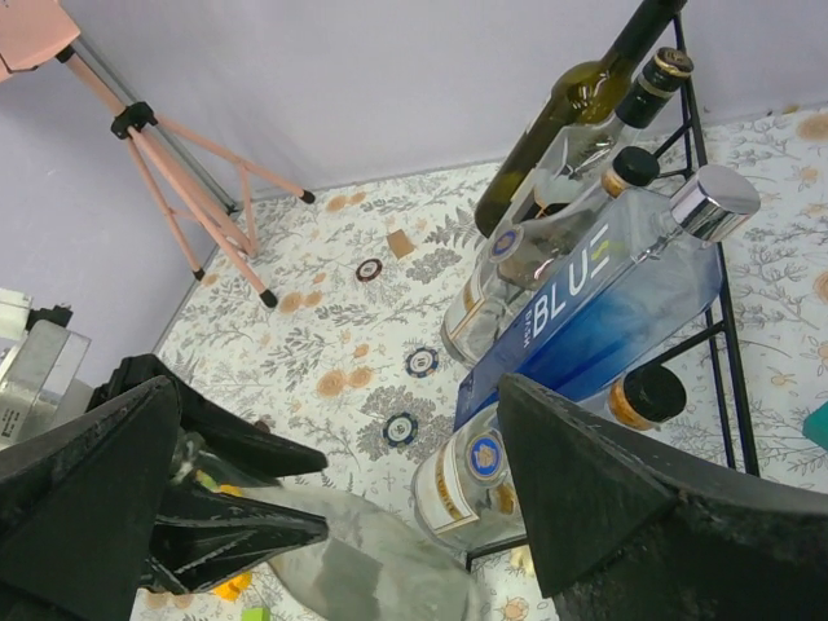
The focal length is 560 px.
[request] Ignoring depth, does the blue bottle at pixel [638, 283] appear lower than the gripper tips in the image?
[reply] No.
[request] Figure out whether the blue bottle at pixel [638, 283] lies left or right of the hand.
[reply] The blue bottle at pixel [638, 283]? right.
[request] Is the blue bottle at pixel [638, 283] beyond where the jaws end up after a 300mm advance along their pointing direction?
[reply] No.
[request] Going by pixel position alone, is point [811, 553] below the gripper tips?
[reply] Yes.
